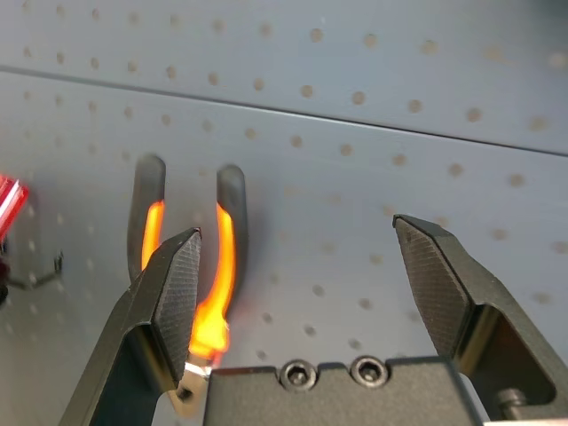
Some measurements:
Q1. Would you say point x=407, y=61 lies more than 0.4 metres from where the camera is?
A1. No

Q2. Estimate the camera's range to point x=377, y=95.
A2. 0.187 metres or so.

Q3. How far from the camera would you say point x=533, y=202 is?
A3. Roughly 0.171 metres.

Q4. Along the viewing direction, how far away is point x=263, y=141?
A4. The camera is 0.214 metres from point x=263, y=141.

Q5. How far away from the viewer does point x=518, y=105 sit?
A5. Looks like 0.166 metres.

